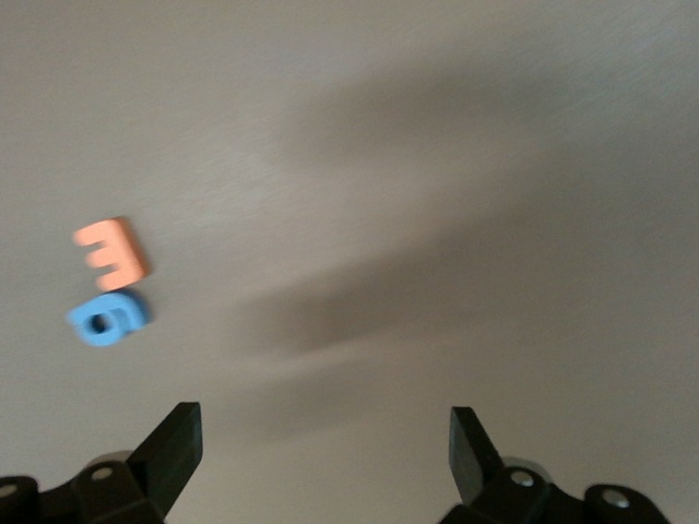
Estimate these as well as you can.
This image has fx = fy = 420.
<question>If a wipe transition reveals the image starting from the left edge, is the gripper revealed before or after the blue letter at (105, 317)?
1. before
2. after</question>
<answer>2. after</answer>
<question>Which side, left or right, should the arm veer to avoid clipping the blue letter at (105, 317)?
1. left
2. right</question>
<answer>2. right</answer>
